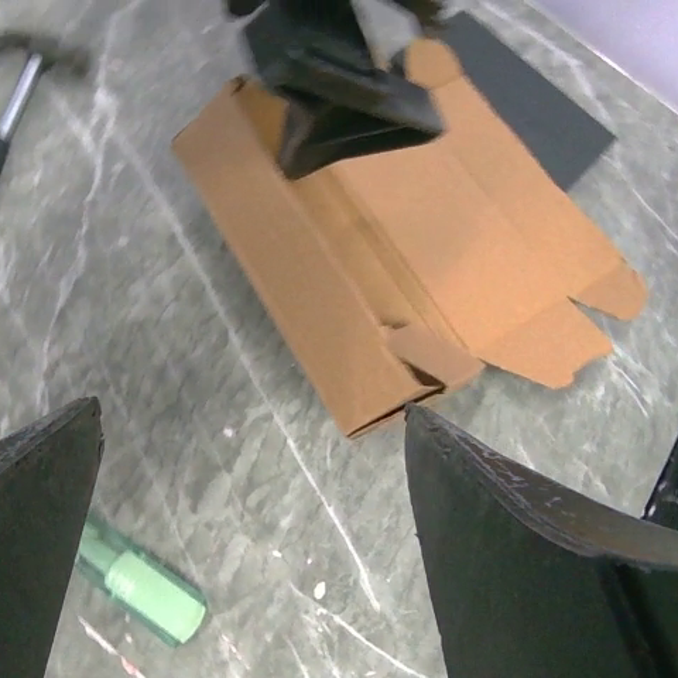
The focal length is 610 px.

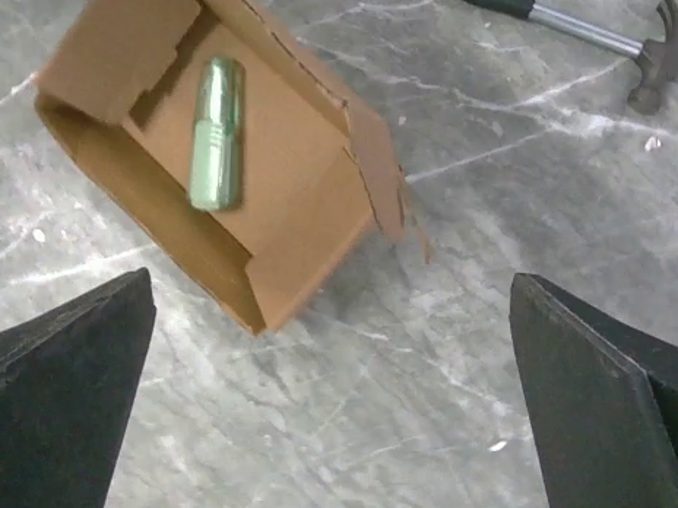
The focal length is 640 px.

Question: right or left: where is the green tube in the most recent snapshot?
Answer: Left.

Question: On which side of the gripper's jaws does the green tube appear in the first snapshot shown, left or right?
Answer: Left.

